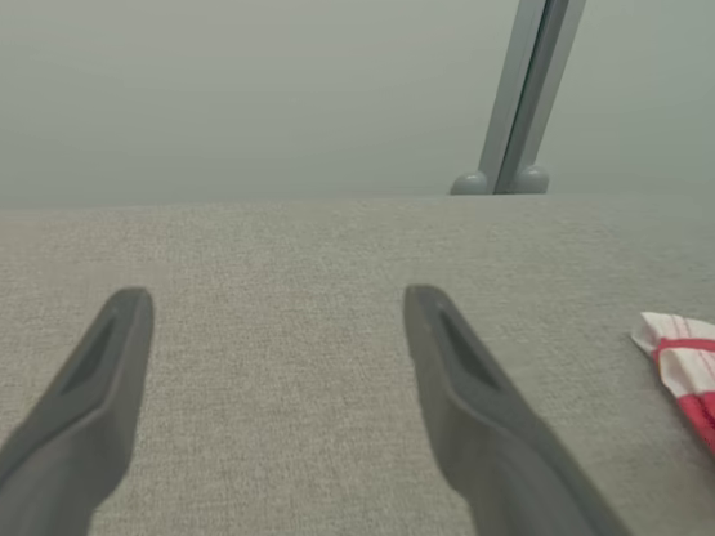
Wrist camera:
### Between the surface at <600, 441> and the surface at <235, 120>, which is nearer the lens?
The surface at <600, 441>.

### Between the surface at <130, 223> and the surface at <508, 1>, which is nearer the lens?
The surface at <130, 223>.

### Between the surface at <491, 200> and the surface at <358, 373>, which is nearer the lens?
The surface at <358, 373>.

